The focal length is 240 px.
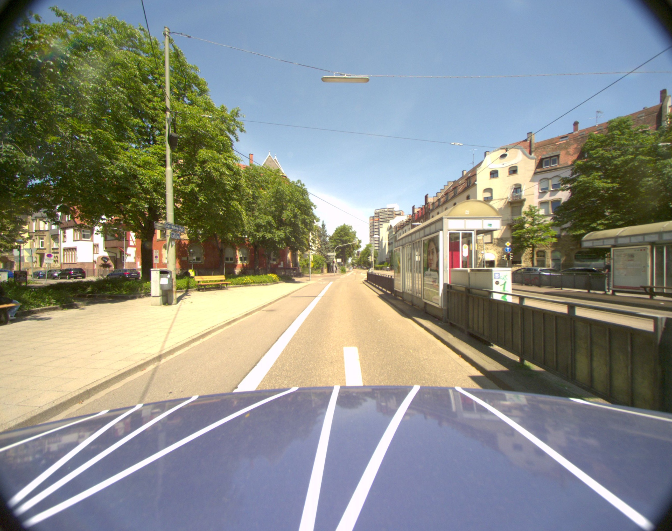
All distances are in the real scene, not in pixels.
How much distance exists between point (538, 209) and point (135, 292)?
42.3 metres

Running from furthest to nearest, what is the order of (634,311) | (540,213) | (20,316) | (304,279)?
(540,213)
(304,279)
(634,311)
(20,316)

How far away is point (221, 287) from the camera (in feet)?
49.0

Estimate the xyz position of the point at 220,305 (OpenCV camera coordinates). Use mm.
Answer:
(-4818, 1532, 9742)

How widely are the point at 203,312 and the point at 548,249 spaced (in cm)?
4338

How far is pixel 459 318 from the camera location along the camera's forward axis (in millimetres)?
5010

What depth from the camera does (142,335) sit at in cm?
555

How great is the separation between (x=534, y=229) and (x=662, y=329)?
100 feet

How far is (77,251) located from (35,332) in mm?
53198

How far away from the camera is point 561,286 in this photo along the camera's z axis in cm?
1313

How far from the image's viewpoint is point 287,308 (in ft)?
31.7

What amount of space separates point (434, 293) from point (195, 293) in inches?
485

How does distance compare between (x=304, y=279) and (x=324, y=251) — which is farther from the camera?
(x=324, y=251)

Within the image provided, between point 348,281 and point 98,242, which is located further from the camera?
point 98,242

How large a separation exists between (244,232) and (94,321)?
45.5ft

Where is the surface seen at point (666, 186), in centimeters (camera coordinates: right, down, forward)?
(2177, -538, 1559)

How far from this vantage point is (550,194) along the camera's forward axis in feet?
110

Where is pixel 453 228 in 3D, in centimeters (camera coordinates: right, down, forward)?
(273, -94, 556)

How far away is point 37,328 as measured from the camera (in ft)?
18.7

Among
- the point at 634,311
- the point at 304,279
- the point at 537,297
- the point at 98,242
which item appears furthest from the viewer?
the point at 98,242

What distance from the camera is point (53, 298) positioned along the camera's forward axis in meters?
7.51

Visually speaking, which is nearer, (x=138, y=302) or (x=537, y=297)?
(x=138, y=302)

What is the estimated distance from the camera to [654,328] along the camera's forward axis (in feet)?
19.9
